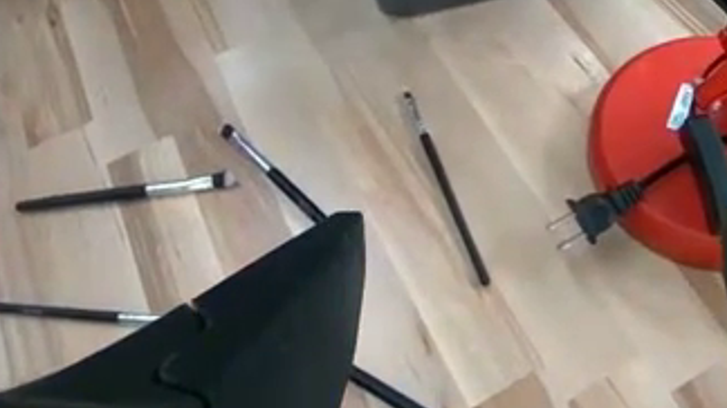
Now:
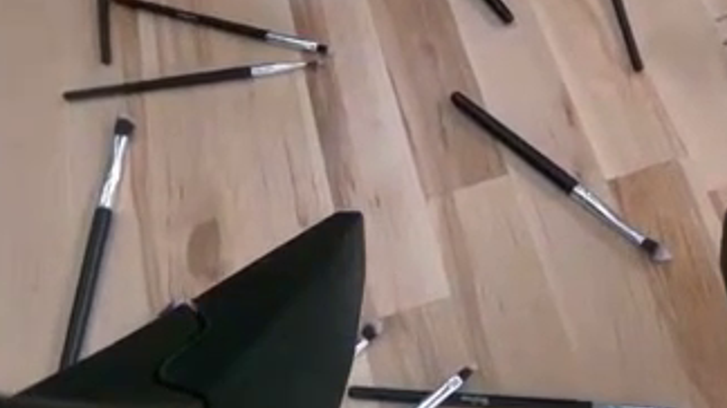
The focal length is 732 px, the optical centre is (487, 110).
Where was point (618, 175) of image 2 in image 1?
[481, 401]
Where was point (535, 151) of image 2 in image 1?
[398, 394]
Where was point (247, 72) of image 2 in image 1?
hidden
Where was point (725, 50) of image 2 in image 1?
[563, 250]
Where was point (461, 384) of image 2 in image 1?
out of view
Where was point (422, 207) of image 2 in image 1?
out of view
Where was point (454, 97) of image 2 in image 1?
hidden
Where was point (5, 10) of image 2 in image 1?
out of view
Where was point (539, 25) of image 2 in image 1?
[387, 254]
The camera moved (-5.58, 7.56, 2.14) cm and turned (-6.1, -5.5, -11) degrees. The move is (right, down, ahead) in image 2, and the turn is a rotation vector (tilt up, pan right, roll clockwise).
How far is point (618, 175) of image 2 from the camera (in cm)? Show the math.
Same point in image 1: (481, 401)
Lens distortion: small
With the camera's turn undone = (481, 401) rotated by (6.1, 5.5, 11) degrees = (504, 315)
Disparity in y = 315 − 175 = 140 px
Pixels from centre = 315 − 110 = 205 px
Depth = (focal length × move down − pixels from centre × move ahead) ÷ disparity = (732 × 7.56 − 205 × 2.14) ÷ 140 = (5533.92 − 438.7) ÷ 140 = 5095.22 ÷ 140 = 36.4 cm
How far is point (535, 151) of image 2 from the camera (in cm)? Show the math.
Same point in image 1: (398, 394)
Lens distortion: small
With the camera's turn undone = (398, 394) rotated by (6.1, 5.5, 11) degrees = (427, 291)
Disparity in y = 291 − 151 = 140 px
Pixels from centre = 291 − 110 = 181 px
Depth = (focal length × move down − pixels from centre × move ahead) ÷ disparity = (732 × 7.56 − 181 × 2.14) ÷ 140 = (5533.92 − 387.34) ÷ 140 = 5146.58 ÷ 140 = 36.8 cm
